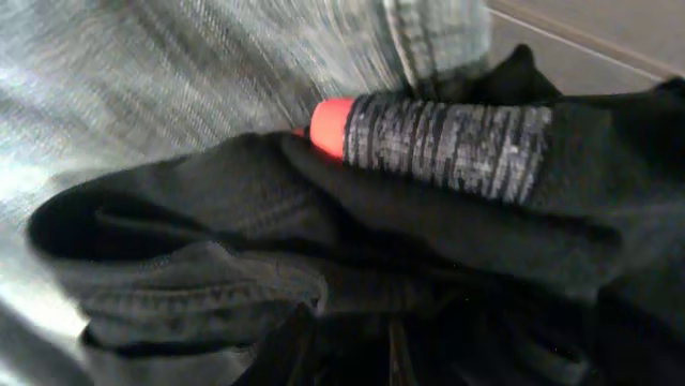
The camera's distance to the surface at x=298, y=301 comes out to 0.09 m.
